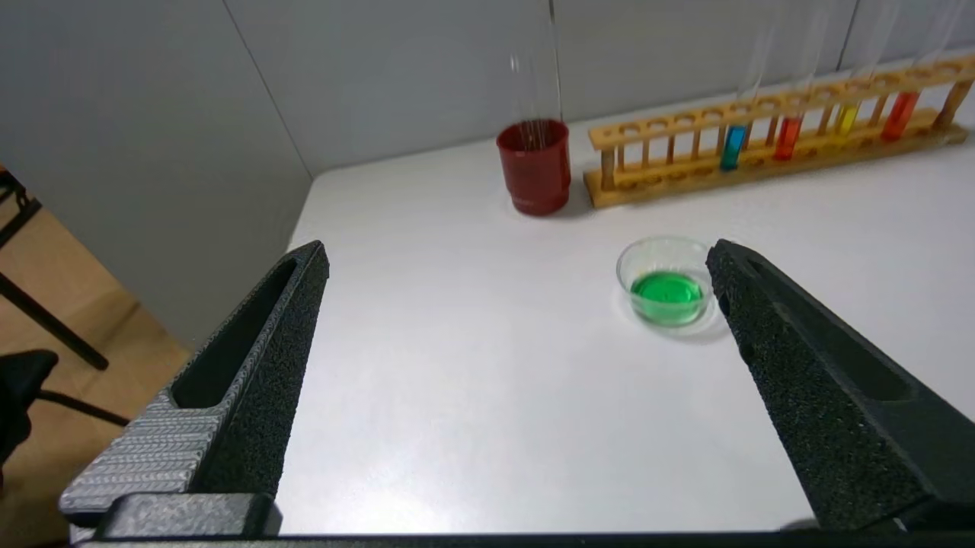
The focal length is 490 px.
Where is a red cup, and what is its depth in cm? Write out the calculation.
Location: (533, 164)
Endpoints: (531, 121), (536, 215)
Span in pixels = sqrt((536 - 531)^2 + (215 - 121)^2) = 94 px
Physical span ≈ 11.0 cm
Distance from the camera = focal length * physical span / span in pixels = 490 * 11.0 / 94 = 57.3 cm
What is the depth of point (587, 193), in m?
0.592
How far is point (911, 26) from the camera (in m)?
0.658
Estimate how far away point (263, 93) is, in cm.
70.0
